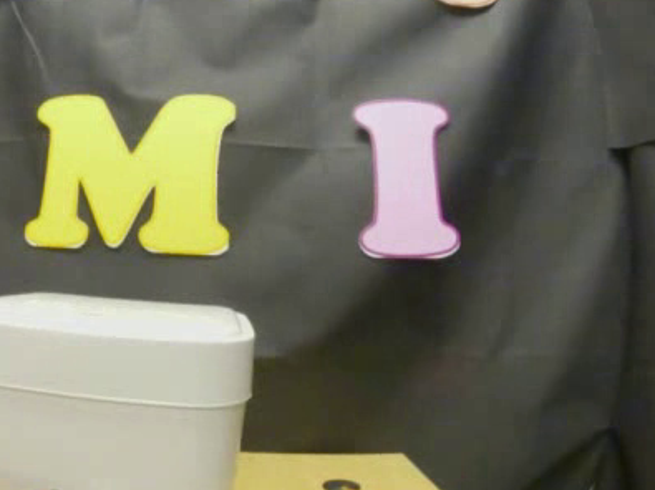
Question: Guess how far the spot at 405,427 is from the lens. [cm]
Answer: 84.9 cm

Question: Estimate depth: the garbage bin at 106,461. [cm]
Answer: 28.8 cm

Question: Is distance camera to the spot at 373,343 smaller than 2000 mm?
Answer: yes

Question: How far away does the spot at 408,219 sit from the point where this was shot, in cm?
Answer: 85.6 cm

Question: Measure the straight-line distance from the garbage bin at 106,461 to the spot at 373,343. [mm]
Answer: 600 mm

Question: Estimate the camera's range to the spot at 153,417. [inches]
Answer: 11.6 in

